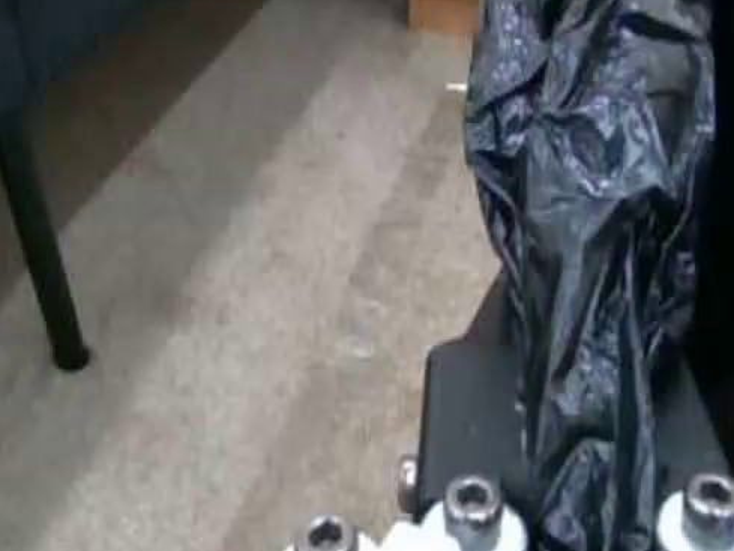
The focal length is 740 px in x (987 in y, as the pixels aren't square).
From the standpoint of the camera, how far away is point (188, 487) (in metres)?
0.576

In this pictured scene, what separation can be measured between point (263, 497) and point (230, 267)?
8.93 inches

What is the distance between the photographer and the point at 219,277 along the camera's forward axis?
734mm

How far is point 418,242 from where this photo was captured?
2.511ft

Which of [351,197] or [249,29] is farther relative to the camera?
[249,29]

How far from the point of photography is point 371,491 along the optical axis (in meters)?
0.565

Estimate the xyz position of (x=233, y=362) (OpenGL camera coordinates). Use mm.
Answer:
(-113, -58, -660)

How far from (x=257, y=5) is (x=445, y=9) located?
0.913 feet

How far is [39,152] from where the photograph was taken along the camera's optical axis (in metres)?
0.881

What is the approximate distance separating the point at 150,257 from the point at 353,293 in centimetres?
20.1

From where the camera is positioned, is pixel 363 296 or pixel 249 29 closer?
pixel 363 296

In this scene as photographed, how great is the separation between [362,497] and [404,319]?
0.543 ft

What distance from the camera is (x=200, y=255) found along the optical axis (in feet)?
2.478

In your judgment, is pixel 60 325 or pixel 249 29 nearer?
pixel 60 325

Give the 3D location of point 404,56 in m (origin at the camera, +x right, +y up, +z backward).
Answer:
(0.056, 0.227, -1.037)

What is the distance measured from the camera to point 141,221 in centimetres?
79.3

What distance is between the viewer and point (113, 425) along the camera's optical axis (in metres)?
0.617
